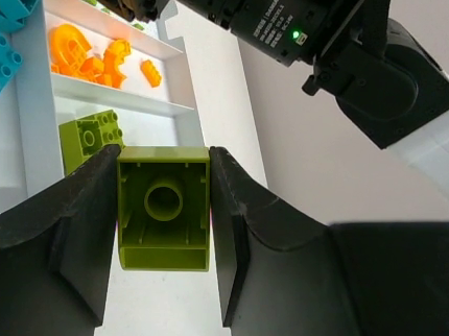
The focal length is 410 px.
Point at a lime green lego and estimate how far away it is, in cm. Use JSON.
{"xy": [162, 182], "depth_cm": 13.2}
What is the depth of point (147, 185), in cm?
13.8
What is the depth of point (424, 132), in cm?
26.1
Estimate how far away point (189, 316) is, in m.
0.451
